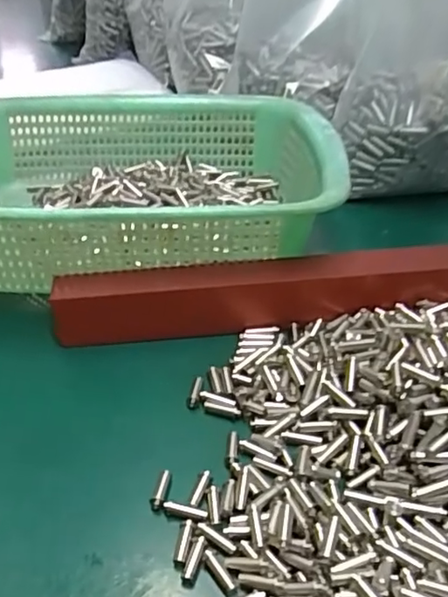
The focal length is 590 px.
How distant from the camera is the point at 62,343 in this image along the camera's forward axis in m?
0.37

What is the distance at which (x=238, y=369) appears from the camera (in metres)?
0.35

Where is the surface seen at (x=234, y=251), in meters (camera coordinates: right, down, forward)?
(0.006, -0.028, 0.377)

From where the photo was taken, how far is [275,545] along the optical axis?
249mm

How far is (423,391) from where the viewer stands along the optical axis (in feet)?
0.97

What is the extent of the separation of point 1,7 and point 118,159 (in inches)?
43.61

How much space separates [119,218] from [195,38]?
39.2 cm

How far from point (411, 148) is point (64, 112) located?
0.939 feet

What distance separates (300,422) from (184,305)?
4.16 inches

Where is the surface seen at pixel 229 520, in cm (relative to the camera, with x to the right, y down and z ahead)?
(0.2, 10.2, 26.2)

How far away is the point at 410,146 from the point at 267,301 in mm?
201

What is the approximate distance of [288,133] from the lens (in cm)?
51.8

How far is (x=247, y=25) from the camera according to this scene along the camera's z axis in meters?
0.68

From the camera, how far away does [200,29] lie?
0.66m

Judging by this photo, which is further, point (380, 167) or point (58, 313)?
point (380, 167)

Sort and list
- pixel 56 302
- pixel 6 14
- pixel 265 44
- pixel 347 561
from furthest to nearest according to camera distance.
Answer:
pixel 6 14 > pixel 265 44 > pixel 56 302 > pixel 347 561

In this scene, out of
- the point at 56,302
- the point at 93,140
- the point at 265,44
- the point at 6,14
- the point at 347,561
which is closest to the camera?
the point at 347,561

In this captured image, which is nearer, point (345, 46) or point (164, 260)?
point (164, 260)

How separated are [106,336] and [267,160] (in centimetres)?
24.1

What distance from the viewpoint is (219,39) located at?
0.65 metres

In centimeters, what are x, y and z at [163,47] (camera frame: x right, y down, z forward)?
(-7.3, -29.2, 74.3)

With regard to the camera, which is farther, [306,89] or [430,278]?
[306,89]

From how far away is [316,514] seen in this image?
257 millimetres
